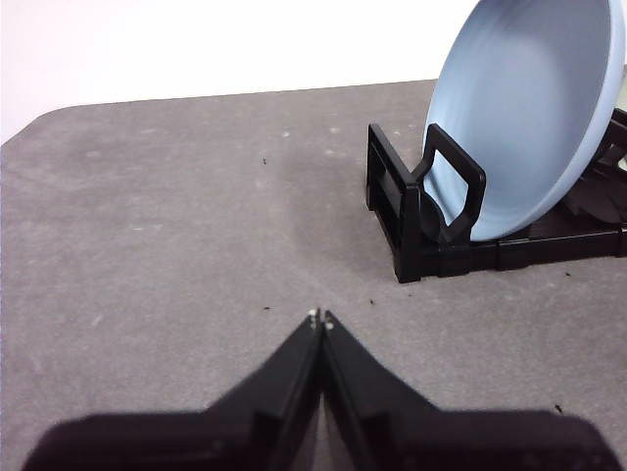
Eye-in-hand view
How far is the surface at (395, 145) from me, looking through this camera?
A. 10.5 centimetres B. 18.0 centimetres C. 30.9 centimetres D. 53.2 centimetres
D
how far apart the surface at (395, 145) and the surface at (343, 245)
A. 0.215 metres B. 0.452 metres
A
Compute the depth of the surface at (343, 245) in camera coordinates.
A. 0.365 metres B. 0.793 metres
A
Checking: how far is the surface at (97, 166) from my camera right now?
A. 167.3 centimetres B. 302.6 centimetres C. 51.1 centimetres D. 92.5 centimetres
C
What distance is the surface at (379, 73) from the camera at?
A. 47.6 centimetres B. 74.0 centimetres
B
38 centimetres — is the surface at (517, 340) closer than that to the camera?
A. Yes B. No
A
